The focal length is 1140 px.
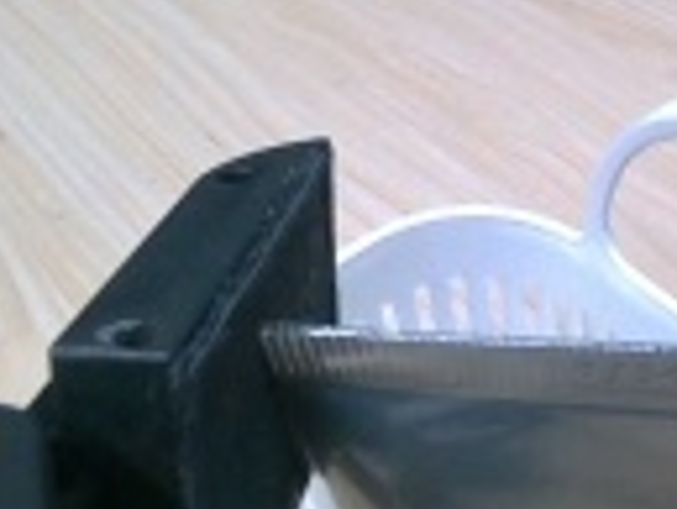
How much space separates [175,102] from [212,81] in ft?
0.054

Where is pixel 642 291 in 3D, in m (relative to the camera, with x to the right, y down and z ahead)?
(0.059, 0.007, 0.217)

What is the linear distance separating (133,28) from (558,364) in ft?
1.428

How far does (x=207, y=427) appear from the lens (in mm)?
74

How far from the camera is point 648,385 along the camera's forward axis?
2.70 inches

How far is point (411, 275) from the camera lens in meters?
0.243

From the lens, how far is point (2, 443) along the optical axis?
0.071 metres

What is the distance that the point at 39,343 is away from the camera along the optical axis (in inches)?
14.71

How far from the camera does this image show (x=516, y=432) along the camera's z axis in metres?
0.073

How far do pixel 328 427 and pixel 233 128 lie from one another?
1.167ft

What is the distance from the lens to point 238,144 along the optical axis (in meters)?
0.423

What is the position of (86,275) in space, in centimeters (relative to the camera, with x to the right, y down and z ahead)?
(-7.8, 0.6, 39.0)

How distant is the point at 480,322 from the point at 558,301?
0.067ft

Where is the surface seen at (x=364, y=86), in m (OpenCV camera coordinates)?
(0.011, -0.064, 0.436)

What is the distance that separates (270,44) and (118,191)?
0.090 metres

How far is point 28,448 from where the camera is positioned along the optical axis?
71 mm

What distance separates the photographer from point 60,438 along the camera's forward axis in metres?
0.073

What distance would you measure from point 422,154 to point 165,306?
1.095 ft
